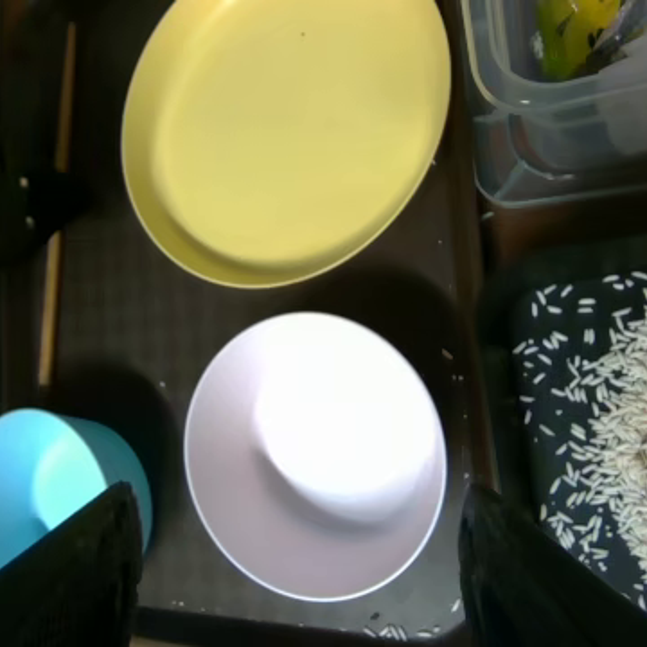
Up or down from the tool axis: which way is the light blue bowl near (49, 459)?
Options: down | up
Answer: down
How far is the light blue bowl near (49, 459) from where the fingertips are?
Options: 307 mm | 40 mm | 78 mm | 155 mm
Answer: 307 mm
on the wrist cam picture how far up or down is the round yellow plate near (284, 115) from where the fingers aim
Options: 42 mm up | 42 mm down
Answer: 42 mm up
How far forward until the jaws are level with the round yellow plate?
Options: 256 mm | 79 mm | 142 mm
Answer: 256 mm
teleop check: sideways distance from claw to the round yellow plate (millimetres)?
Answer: 6 mm to the left
